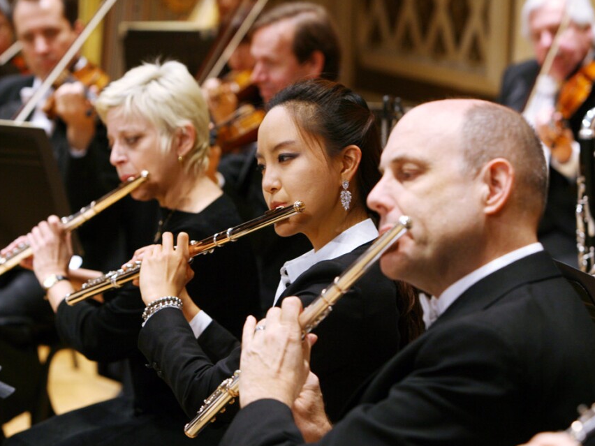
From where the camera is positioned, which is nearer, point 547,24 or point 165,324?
point 165,324

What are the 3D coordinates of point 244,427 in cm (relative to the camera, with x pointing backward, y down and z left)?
(-244, 30, 8)

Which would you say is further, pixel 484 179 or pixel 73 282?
pixel 73 282

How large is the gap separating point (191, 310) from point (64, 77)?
12.4 feet

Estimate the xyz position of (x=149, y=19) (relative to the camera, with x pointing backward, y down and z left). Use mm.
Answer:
(-11564, -1398, 1016)

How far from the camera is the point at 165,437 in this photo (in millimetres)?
4063

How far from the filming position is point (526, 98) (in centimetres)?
780

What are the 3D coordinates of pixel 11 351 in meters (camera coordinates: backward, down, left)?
(-5.52, 0.42, 0.94)

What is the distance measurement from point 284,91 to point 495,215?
4.10ft

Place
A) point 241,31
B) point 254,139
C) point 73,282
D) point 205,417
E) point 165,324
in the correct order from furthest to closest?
1. point 241,31
2. point 254,139
3. point 73,282
4. point 165,324
5. point 205,417

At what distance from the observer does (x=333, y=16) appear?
11.9 m

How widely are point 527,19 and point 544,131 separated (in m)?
1.36

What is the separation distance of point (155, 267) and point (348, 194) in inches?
17.0

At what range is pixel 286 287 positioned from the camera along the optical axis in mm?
3365

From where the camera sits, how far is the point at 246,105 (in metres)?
7.03

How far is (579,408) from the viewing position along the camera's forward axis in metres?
2.09

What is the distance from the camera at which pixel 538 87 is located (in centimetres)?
751

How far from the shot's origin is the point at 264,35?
259 inches

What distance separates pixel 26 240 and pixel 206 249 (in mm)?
1183

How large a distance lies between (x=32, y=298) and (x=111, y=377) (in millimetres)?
462

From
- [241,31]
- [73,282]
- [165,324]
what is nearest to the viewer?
[165,324]

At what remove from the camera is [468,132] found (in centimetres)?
248

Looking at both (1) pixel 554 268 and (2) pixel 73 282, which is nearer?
(1) pixel 554 268
